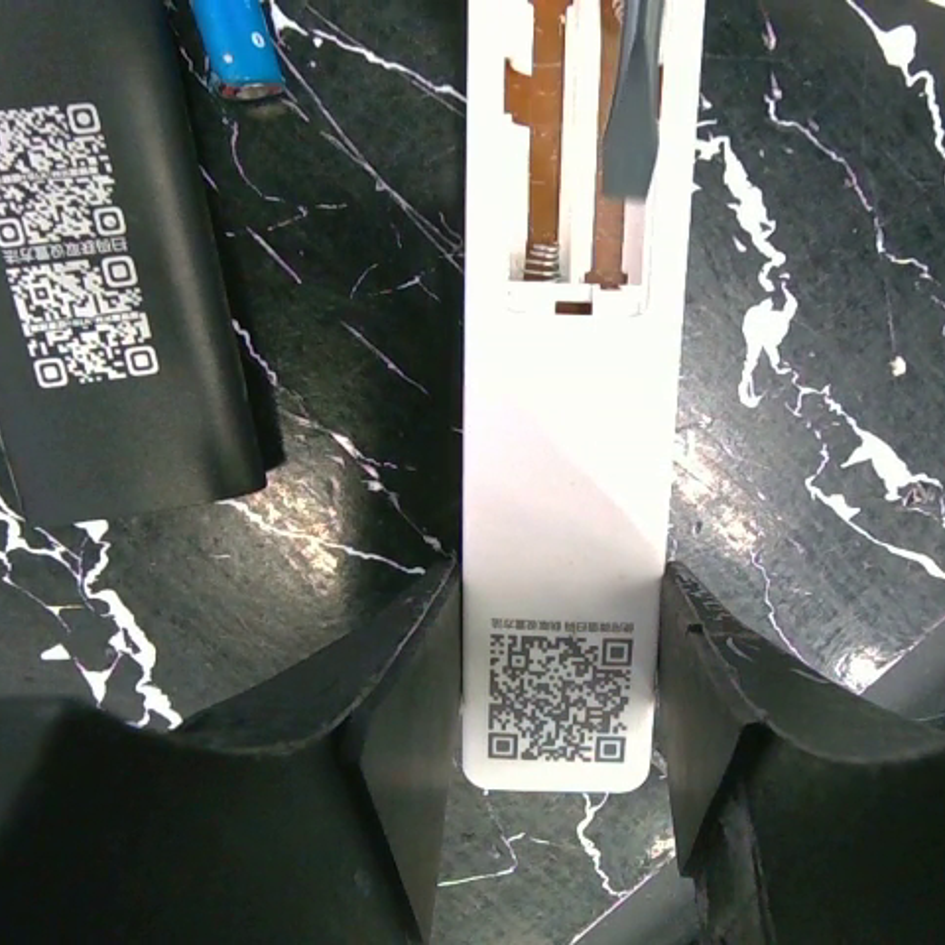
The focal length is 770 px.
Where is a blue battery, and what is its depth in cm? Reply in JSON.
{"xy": [235, 30], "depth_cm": 11.8}
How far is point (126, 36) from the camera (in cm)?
11.2
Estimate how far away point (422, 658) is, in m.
0.095
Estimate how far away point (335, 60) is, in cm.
12.9
